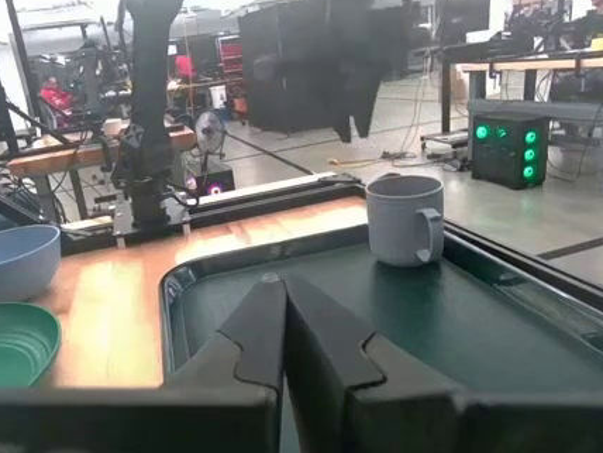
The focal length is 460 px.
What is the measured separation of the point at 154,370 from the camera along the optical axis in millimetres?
401

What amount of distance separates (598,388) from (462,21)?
4.08 meters

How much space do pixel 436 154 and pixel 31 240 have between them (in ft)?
12.98

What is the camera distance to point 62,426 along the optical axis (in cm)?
3.2

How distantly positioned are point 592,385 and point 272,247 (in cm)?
36.4

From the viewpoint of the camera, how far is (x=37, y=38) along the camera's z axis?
11.155 feet

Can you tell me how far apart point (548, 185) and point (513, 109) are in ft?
2.00

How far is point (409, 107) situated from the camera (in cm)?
506.8

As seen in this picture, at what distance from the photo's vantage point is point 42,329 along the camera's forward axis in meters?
0.44

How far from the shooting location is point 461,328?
1.429 feet

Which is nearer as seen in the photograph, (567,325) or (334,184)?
(567,325)

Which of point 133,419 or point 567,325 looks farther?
point 567,325

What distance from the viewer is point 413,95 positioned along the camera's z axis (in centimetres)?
506.9

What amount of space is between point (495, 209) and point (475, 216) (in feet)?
0.58

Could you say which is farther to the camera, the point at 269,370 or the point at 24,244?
the point at 24,244

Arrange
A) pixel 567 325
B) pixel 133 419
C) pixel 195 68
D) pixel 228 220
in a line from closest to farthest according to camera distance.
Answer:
1. pixel 133 419
2. pixel 567 325
3. pixel 228 220
4. pixel 195 68

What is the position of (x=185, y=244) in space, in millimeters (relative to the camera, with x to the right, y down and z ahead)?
(-184, 29, 696)

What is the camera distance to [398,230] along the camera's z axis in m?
0.55

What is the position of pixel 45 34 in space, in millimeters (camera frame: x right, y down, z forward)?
(-2085, -1570, 3415)

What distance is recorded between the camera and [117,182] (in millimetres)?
710

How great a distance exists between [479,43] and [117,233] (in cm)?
379.2

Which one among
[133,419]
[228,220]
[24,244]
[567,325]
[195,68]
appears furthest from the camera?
[195,68]

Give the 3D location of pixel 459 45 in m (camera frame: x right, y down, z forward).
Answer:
(1.302, -1.504, 3.929)
